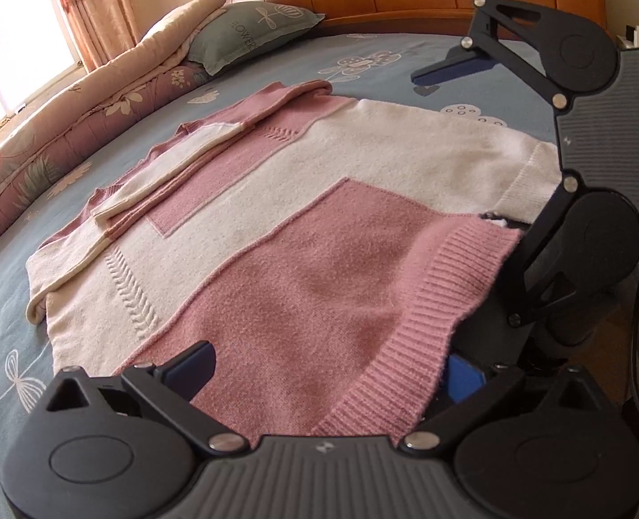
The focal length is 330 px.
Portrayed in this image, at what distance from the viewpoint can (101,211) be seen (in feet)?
1.206

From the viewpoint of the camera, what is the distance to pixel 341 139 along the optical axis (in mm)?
323

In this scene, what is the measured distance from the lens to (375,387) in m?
0.144

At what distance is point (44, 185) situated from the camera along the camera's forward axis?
690mm

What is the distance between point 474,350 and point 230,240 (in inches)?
7.39

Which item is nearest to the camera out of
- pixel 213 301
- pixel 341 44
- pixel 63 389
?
pixel 63 389

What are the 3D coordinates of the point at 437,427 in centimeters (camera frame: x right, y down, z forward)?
(2.6, 3.7, 6.4)

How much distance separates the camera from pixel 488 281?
0.138m

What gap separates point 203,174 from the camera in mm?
356

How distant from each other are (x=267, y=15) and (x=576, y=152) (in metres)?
1.052

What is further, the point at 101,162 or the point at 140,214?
the point at 101,162

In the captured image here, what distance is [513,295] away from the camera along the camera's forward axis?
0.151 metres

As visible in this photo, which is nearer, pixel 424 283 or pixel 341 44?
pixel 424 283

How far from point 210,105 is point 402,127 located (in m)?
0.465

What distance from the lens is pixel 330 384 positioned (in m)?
0.157

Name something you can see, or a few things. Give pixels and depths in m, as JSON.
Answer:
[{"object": "grey-green pillow", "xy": [251, 31], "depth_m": 0.811}, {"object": "rolled floral quilt", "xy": [60, 129], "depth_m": 0.687}, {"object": "bed", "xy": [372, 49], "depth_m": 0.646}]

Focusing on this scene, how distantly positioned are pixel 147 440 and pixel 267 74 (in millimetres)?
794

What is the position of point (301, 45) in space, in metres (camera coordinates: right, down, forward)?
(-0.059, -0.676, 0.896)
